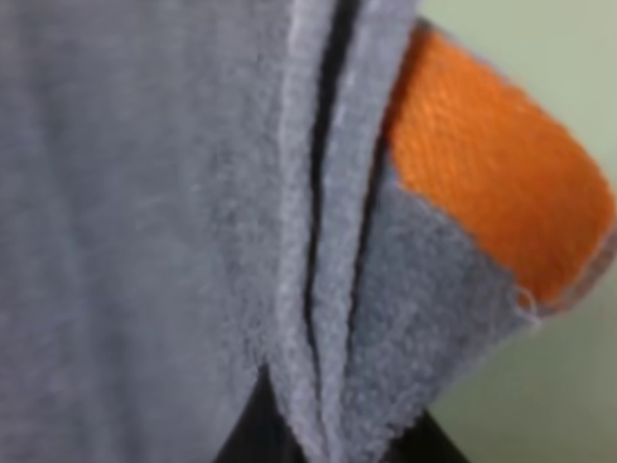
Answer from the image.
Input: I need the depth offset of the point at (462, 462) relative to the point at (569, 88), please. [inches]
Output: -6.2
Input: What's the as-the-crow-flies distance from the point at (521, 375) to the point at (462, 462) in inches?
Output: 7.5
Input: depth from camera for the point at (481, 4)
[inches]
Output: 9.2
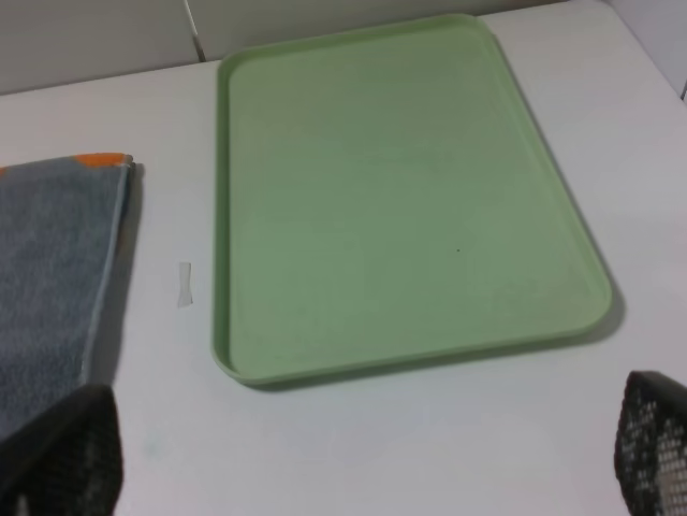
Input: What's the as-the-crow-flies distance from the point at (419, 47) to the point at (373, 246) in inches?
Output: 9.6
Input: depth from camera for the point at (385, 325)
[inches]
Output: 16.9
